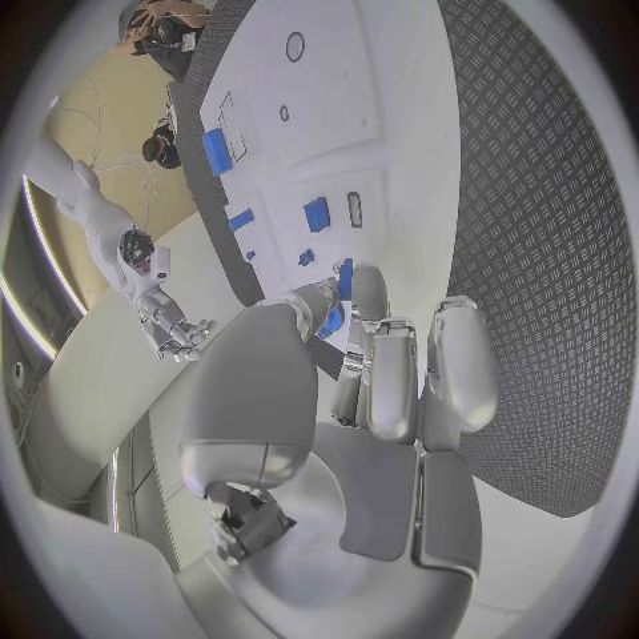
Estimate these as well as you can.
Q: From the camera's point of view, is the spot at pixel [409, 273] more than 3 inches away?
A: yep
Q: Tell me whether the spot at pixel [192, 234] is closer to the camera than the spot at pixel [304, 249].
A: nope
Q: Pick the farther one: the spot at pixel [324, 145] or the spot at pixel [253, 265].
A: spot at pixel [253, 265]
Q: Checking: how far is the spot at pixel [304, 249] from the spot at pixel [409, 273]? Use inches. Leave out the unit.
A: 5.2
